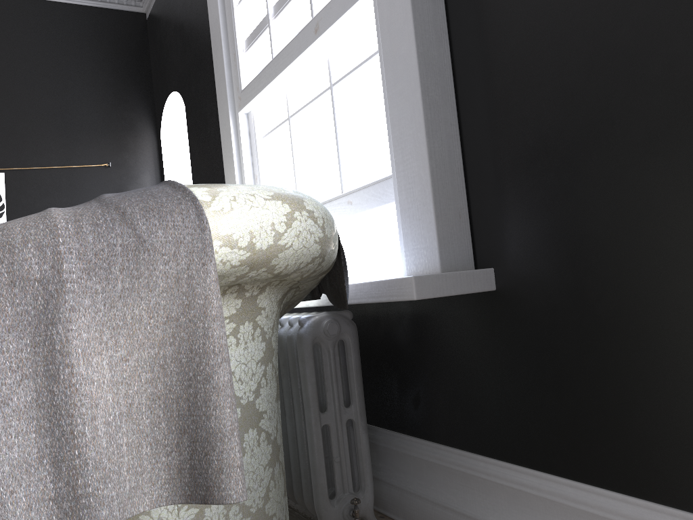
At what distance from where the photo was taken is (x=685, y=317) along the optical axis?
129cm

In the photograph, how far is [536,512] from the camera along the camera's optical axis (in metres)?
1.68

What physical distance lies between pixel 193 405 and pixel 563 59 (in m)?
1.22

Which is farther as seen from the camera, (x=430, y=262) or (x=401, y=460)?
(x=401, y=460)

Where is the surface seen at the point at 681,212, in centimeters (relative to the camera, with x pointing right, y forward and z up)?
(72, 128, 13)

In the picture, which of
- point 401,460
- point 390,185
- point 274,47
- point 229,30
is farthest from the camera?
point 229,30

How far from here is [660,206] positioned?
4.34 ft

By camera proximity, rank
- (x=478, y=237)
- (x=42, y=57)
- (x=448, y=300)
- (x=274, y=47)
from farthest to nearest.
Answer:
(x=42, y=57) → (x=274, y=47) → (x=448, y=300) → (x=478, y=237)

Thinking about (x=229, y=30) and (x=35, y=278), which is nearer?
(x=35, y=278)

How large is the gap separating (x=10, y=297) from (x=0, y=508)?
28 cm

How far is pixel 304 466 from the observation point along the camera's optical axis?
2.16 metres

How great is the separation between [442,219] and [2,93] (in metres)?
4.36

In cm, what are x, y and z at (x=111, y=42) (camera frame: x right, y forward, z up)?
(-202, 515, 197)

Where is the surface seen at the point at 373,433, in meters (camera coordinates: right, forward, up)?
(0.11, 2.44, -0.66)

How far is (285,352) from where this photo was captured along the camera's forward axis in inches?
88.6

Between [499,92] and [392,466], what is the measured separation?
4.68 feet

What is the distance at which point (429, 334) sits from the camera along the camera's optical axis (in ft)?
6.84

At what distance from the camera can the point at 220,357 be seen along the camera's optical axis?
100 cm

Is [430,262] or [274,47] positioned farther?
[274,47]

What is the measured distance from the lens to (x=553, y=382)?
5.32ft

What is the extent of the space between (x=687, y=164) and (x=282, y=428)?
1.65 m

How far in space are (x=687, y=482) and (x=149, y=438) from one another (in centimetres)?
114

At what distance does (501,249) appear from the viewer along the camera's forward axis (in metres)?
1.75
